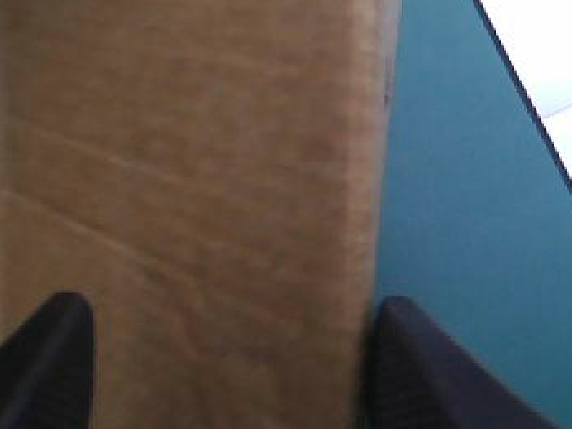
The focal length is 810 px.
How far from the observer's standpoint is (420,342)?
0.347 ft

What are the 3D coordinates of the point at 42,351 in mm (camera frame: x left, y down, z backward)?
(29, 16, -98)

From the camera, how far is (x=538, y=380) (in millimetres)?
293

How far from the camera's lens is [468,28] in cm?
28.9

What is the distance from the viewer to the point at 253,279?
12.3cm

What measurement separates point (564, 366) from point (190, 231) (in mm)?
203

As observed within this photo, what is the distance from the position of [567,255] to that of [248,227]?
200mm

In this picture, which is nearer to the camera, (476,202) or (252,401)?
(252,401)

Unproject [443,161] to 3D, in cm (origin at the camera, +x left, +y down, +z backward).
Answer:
(-5.5, -1.9, -29.1)

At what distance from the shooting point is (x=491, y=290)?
0.292 meters

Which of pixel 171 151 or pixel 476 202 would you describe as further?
pixel 476 202

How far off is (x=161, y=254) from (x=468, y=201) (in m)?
0.179

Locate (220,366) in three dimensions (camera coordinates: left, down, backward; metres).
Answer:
(0.010, 0.024, -0.131)

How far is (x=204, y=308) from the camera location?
13.0 centimetres

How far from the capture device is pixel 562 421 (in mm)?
294

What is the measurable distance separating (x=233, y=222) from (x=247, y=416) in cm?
3.1

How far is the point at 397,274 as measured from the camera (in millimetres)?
291

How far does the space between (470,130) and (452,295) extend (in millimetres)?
58

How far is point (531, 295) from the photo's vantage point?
292 millimetres

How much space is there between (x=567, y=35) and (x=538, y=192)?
0.060m

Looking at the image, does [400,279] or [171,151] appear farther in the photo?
[400,279]
